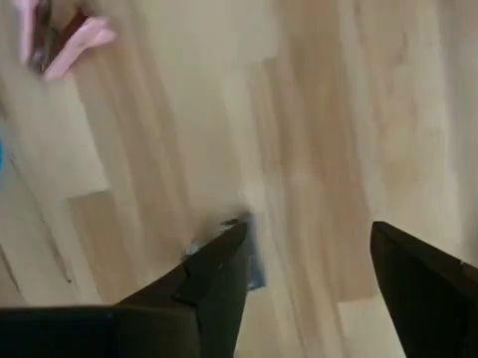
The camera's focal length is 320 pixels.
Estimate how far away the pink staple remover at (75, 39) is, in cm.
19.8
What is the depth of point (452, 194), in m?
0.213
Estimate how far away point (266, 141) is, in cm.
20.6
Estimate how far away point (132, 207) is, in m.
0.216
